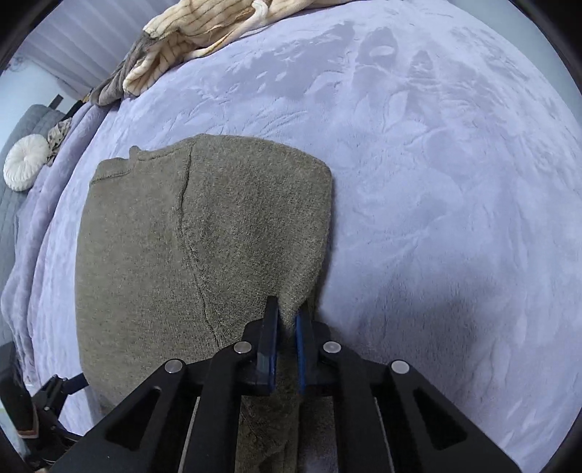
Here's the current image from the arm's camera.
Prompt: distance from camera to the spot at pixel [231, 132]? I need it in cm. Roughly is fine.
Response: ~16 cm.

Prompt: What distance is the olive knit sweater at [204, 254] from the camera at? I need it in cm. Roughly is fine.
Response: ~13 cm.

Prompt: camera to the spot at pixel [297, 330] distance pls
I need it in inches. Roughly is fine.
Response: ~4 in.

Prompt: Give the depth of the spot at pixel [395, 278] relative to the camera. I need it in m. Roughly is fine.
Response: ~0.10 m.

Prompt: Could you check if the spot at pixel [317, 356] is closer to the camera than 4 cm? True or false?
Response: False.

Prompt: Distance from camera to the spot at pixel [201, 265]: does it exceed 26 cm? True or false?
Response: False.

